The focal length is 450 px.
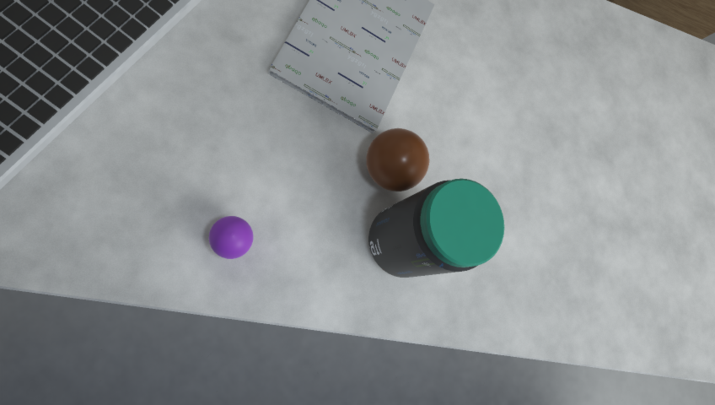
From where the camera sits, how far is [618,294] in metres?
0.578

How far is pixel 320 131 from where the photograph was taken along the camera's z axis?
495mm

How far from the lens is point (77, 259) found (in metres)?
0.399

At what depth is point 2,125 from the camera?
389 mm

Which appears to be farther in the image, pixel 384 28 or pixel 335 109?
pixel 384 28

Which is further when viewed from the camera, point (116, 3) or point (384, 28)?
point (384, 28)

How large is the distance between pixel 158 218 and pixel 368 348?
899 mm

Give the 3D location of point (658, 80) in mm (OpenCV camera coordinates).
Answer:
(454, -184, 684)

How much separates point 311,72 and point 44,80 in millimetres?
248

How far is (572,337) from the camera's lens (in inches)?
21.38

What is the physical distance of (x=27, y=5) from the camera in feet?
1.351

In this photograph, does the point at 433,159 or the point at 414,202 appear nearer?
the point at 414,202

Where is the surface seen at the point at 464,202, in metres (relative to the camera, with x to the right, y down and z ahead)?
(0.088, 0.000, 0.373)

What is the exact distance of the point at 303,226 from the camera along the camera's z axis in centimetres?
46.8

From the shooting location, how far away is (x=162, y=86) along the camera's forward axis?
0.452 metres

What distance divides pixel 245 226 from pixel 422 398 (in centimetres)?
100.5

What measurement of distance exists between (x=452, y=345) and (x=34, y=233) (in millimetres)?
416
